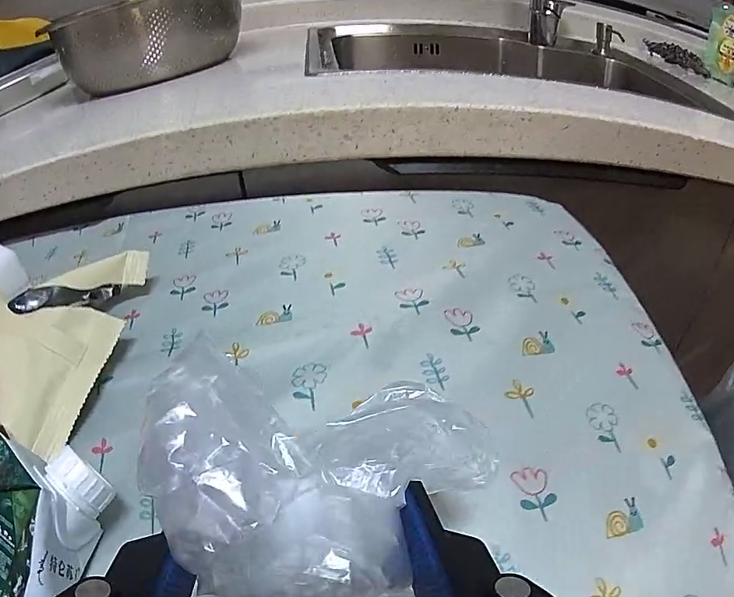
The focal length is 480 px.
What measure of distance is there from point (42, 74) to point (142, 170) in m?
0.512

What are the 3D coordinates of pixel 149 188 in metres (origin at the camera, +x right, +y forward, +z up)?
(-0.168, 0.351, 0.093)

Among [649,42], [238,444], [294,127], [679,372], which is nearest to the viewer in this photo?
[238,444]

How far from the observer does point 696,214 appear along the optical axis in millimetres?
408

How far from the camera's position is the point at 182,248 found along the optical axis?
315mm

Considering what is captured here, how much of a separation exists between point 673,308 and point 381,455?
502 millimetres

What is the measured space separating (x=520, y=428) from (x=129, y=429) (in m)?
0.174

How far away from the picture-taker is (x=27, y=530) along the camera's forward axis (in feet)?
0.385

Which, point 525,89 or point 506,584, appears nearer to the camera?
point 506,584

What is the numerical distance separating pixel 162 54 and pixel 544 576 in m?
0.559

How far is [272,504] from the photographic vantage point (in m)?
0.107

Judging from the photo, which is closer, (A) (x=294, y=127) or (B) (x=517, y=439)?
(B) (x=517, y=439)

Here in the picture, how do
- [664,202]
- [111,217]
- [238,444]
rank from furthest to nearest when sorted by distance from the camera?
[664,202], [111,217], [238,444]

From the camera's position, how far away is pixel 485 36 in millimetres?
734

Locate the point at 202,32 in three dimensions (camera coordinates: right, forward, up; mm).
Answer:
(-171, 465, 309)

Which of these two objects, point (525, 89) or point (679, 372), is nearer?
point (679, 372)

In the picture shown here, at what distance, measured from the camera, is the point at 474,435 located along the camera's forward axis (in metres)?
0.155

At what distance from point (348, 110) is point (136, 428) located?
9.93 inches

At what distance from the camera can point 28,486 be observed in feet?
0.404

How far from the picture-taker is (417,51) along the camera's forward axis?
74.4 cm

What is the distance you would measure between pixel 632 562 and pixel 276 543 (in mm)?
134

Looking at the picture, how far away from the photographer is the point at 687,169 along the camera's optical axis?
14.26 inches

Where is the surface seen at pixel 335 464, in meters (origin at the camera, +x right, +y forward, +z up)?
(-0.008, 0.128, -0.046)
